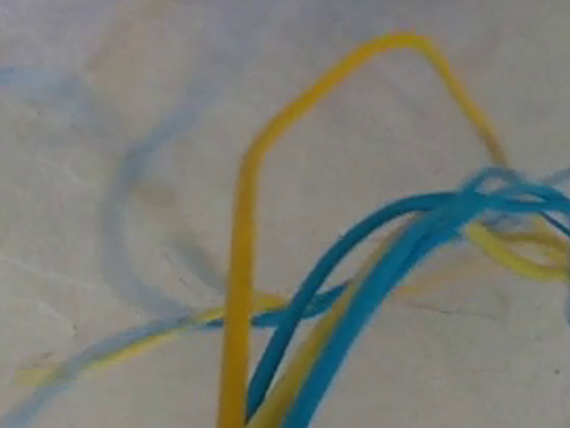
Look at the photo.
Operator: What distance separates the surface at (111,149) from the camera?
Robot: 28.9 centimeters.
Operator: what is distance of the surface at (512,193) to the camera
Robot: 28.4 centimeters.
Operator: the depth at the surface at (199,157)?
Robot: 28.8 centimeters.
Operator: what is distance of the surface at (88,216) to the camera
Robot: 28.2 centimeters.
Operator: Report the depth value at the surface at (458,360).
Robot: 27.0 centimeters.
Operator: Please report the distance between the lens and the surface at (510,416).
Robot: 26.5 centimeters.
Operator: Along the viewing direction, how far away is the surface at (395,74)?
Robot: 29.7 centimeters.
